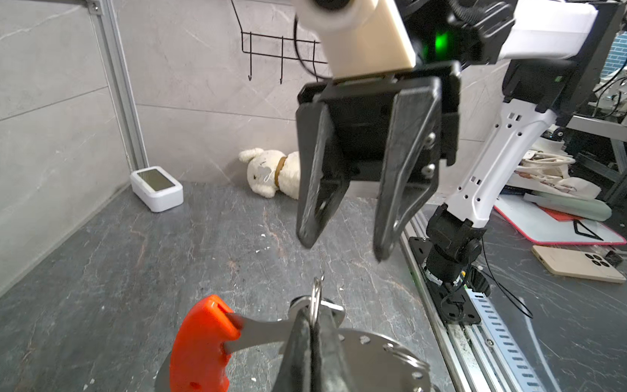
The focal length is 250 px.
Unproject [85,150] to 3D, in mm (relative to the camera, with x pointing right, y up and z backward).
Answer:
(-512, 96, -568)

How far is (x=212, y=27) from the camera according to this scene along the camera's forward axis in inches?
22.84

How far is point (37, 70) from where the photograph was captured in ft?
1.466

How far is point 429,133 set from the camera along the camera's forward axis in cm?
13.1

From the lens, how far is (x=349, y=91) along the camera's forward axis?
5.96 inches

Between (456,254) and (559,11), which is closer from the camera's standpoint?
(559,11)

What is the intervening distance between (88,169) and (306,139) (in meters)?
0.673

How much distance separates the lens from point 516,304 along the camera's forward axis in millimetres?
504

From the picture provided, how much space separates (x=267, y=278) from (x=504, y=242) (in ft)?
1.937

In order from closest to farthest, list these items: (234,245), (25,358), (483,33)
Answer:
1. (483,33)
2. (25,358)
3. (234,245)

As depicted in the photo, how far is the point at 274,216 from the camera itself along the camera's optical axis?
64.3cm

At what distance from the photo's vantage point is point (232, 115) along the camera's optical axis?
69.1cm

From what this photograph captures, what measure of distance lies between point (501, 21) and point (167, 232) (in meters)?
0.637

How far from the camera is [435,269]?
506mm

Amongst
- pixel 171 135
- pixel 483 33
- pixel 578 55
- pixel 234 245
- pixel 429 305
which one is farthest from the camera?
pixel 171 135

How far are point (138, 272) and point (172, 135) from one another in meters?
0.390

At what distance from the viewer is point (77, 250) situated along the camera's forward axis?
501 mm

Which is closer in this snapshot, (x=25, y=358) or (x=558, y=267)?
(x=25, y=358)

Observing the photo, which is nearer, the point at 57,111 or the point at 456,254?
the point at 456,254

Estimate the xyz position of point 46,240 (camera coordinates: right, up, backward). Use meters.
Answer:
(-0.519, -0.080, -0.504)

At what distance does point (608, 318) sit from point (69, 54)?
3.815 ft

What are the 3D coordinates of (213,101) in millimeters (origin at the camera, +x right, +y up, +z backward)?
(-269, 237, -671)

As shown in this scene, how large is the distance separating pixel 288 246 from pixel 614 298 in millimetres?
683
